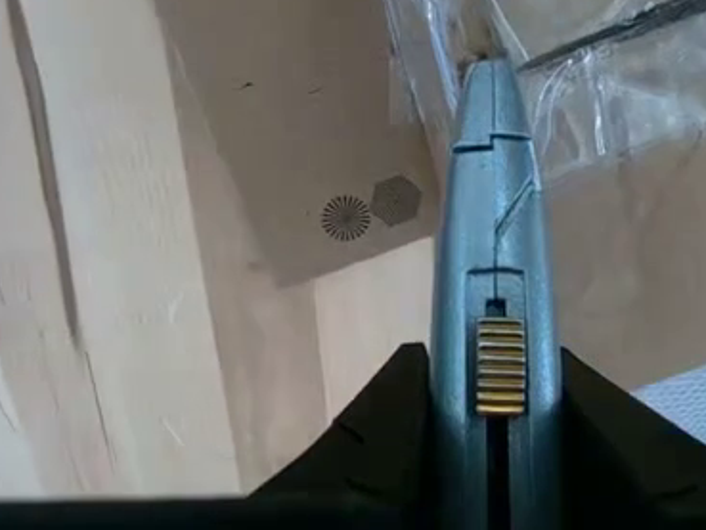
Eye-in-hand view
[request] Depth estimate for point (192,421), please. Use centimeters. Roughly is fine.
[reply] Approx. 29cm.
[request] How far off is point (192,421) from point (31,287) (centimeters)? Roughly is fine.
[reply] Approx. 9cm.
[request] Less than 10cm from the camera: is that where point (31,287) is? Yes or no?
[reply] No.
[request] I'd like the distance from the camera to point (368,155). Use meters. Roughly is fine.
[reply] Approx. 0.24m.
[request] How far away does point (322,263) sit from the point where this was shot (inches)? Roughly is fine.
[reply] Approx. 10in.
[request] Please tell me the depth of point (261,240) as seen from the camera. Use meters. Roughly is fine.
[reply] Approx. 0.25m.
